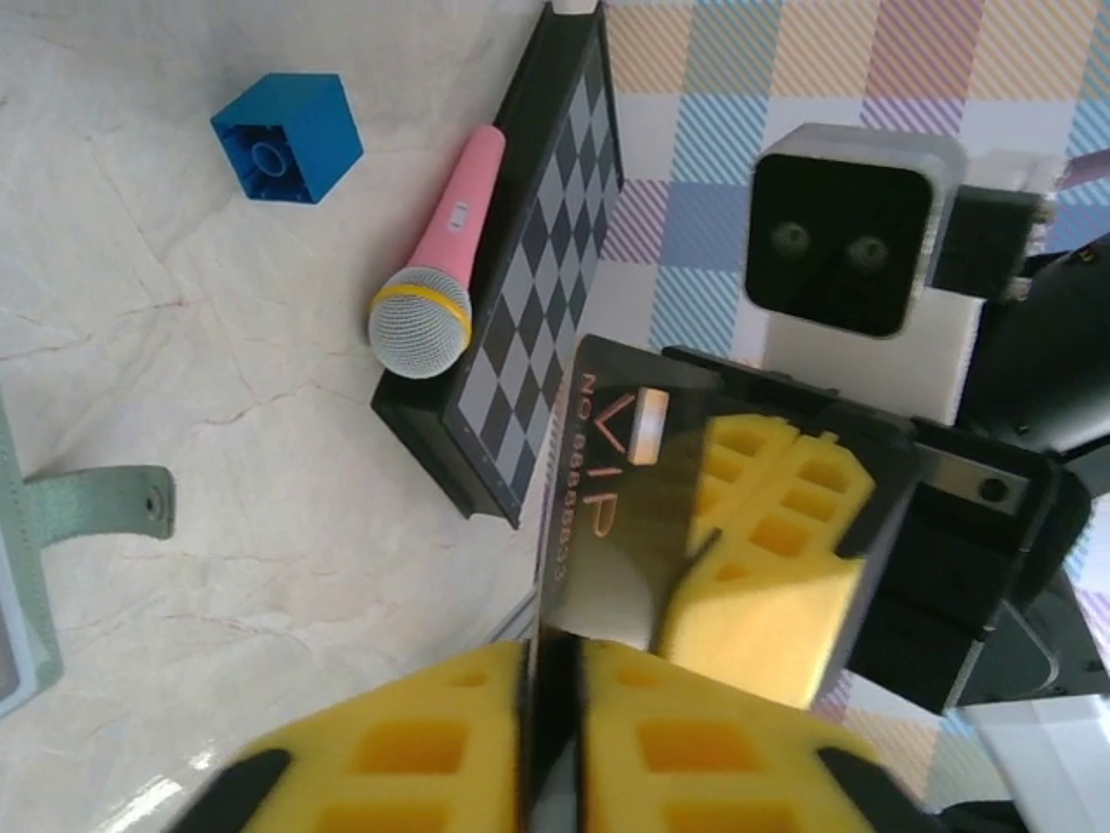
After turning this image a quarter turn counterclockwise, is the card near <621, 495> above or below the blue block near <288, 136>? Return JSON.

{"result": "above"}

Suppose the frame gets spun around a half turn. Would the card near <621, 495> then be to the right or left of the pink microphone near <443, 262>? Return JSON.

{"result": "left"}

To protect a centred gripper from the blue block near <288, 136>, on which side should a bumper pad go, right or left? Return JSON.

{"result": "left"}

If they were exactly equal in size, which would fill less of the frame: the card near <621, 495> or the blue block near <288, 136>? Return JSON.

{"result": "the blue block"}

